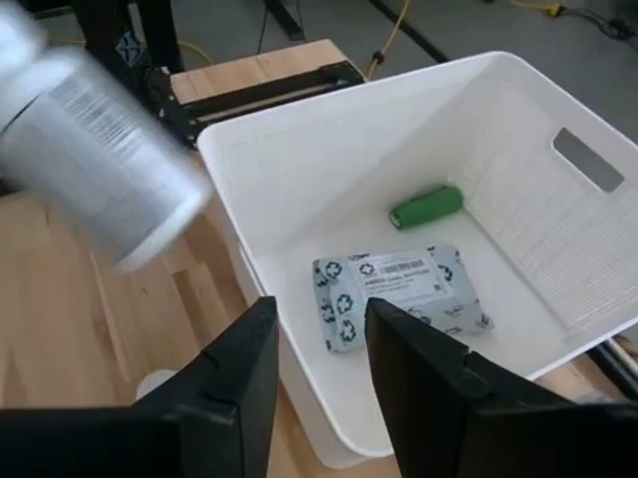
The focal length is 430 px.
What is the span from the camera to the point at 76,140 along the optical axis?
19.3 centimetres

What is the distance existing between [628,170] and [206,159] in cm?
38.7

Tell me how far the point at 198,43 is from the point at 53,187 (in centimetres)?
235.8

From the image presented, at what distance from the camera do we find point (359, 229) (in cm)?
59.6

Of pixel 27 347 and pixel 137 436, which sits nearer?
pixel 137 436

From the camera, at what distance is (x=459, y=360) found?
73 millimetres

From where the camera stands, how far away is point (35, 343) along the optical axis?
1.520ft

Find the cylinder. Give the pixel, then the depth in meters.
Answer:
(427, 207), 0.601 meters

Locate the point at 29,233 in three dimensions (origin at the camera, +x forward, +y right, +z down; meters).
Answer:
(0.548, -0.389, -0.008)

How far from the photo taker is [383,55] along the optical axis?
233.3 centimetres

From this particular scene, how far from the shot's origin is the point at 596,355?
521 mm

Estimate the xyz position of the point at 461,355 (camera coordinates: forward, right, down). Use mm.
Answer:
(75, 24, 20)

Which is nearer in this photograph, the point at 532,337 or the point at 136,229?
the point at 136,229

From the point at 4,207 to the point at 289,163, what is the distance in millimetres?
425

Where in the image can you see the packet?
(398, 295)

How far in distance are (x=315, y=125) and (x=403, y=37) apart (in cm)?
233.6

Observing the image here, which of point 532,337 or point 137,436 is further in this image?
point 532,337

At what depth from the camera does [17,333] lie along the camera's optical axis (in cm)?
46.7

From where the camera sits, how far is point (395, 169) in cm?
55.4
